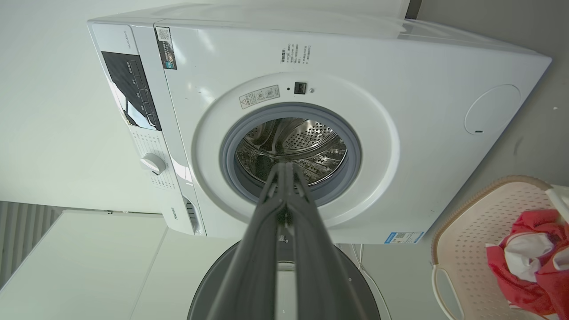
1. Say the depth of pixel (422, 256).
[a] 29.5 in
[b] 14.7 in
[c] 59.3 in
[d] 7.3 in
[a] 29.5 in
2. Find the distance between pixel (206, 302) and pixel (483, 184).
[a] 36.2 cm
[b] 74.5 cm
[b] 74.5 cm
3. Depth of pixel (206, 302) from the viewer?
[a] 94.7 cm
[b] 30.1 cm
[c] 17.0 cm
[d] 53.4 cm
[d] 53.4 cm
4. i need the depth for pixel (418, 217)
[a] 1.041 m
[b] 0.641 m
[b] 0.641 m
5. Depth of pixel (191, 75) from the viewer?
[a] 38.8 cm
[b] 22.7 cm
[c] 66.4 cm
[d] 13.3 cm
[a] 38.8 cm
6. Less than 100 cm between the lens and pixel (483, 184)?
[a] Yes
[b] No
[a] Yes
